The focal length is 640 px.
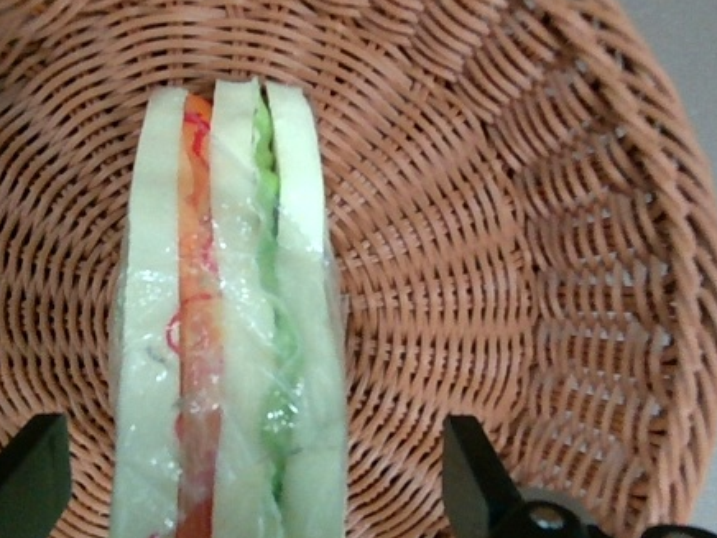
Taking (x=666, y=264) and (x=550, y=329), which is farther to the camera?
(x=550, y=329)

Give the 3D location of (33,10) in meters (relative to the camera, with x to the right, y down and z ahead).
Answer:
(-0.102, -0.081, 0.187)

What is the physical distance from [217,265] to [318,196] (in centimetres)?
3.4

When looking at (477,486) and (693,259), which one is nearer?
(477,486)

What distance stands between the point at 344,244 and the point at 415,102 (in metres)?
0.052

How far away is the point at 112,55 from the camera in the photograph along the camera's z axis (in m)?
0.197

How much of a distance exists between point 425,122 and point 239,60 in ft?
0.208

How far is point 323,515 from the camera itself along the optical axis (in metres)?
0.128

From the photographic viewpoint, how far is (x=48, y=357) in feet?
0.701

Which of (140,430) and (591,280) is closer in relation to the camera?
(140,430)

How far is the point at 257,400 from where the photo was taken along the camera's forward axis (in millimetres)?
132

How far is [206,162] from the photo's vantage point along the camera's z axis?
165 mm

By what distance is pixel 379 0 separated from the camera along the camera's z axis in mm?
192

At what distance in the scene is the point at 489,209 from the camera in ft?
0.703

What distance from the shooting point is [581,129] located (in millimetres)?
186

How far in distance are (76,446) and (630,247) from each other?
0.631 feet

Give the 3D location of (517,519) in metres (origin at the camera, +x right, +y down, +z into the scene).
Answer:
(0.026, 0.042, 0.112)

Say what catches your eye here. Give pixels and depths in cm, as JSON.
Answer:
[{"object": "sandwich", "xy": [231, 369], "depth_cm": 13.5}]
